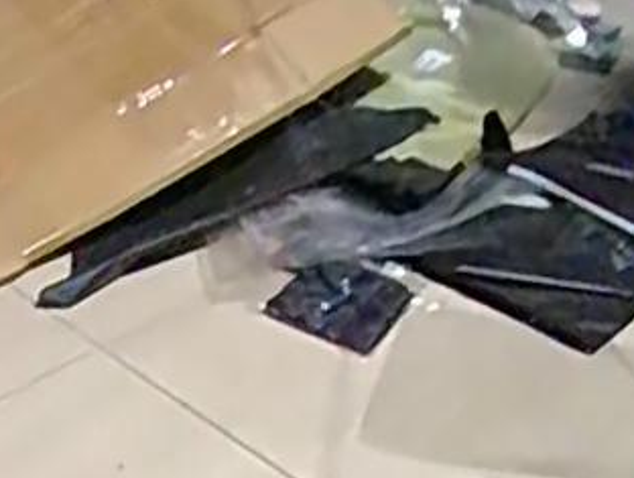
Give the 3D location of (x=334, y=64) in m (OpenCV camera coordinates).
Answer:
(0.021, -0.219, 1.578)

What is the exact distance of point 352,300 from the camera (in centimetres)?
132.4

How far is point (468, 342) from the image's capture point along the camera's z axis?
54.22 inches

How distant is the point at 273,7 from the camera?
5.258ft

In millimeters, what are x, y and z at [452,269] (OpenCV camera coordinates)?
(160, 37, 1496)

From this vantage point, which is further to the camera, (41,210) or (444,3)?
(444,3)

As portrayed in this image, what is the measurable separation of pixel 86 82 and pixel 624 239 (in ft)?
2.245

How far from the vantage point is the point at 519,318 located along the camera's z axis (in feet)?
4.723

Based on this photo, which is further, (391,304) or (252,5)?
(252,5)

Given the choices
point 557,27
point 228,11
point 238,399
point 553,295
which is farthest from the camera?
point 557,27

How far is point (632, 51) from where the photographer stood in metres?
1.890

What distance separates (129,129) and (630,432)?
67.7cm

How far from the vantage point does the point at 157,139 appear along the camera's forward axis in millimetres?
1489

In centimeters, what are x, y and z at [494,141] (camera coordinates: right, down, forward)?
(22.1, -12.1, 157.4)

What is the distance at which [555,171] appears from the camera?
181.9cm

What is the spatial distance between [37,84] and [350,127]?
0.409 metres

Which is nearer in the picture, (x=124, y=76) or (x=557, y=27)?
(x=124, y=76)

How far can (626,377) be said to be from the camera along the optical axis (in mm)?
1289

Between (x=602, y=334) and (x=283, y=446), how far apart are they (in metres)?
0.441

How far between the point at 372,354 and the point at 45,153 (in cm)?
50.5

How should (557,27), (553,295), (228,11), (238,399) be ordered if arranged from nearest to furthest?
1. (238,399)
2. (553,295)
3. (228,11)
4. (557,27)

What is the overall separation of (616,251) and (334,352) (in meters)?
0.408

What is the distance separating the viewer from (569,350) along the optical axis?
4.403 ft
